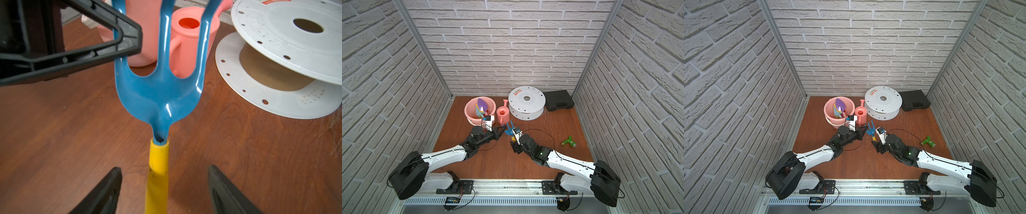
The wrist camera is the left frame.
I need the offset from my fingertips to the watering can at [190, 44] along my own left/right, up/down and forward/back axes. Report lengths in cm. Roughly is fine. Answer: 4 right, 8 up and 18 forward
left or right of the jaws: the white spool at [277, 103] Answer: right
gripper pushed 10 cm where it points... still short of the white spool at [277, 103]? Answer: yes
